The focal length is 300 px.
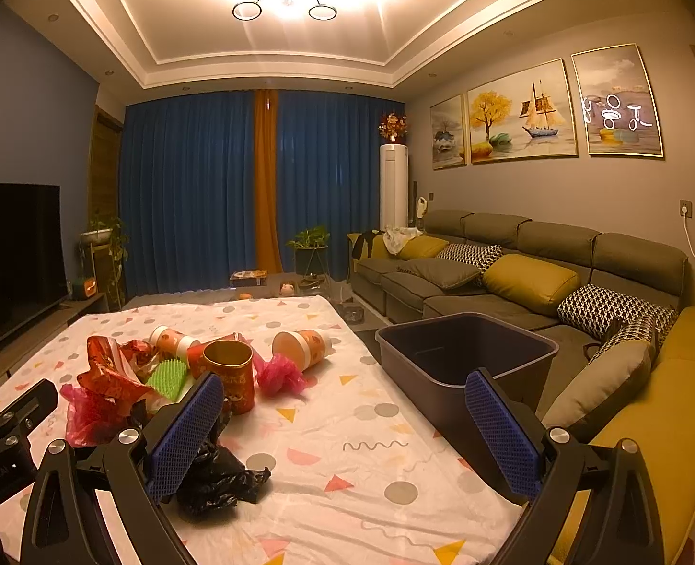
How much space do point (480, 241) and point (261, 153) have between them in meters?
2.520

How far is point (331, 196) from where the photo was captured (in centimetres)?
346.2

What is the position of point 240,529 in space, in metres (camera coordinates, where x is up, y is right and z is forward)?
(-0.201, -0.087, 0.168)

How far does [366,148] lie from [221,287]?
244.7 cm

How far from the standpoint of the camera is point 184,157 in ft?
9.303

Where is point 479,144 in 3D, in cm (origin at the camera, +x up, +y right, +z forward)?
(126.9, 121.2, 232.3)

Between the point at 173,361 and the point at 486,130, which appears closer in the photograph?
the point at 173,361

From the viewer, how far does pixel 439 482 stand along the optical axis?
22.6cm

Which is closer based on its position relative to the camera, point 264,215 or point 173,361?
point 173,361

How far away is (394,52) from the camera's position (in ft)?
8.090

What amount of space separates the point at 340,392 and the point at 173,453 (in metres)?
0.337

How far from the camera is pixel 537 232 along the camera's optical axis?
5.518 ft

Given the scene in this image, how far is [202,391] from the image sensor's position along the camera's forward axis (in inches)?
3.61

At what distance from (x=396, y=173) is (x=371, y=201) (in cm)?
50.0

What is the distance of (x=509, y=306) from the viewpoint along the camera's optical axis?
1.565 metres

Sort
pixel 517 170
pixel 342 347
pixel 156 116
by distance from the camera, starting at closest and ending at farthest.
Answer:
pixel 342 347
pixel 517 170
pixel 156 116

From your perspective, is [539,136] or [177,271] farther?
[177,271]

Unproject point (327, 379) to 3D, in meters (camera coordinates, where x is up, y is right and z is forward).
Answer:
(-0.141, -0.029, 0.417)

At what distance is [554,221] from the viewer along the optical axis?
1.685 metres

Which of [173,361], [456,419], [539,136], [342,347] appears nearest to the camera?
[456,419]

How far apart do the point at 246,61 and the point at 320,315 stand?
3217 mm

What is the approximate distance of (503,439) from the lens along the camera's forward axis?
0.244ft

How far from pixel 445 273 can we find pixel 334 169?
6.973 ft
